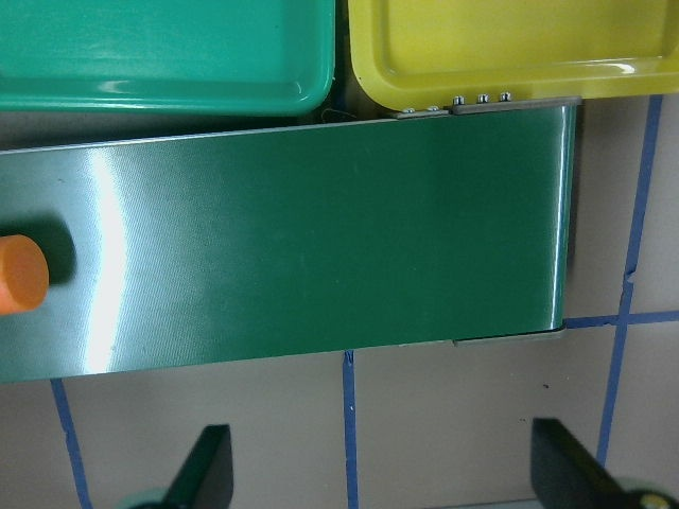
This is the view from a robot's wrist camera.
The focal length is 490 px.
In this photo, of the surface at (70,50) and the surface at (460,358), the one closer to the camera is the surface at (70,50).
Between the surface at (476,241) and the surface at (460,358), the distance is 146 mm.
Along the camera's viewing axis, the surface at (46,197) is 295 mm out.
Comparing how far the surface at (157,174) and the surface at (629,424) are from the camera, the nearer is the surface at (157,174).
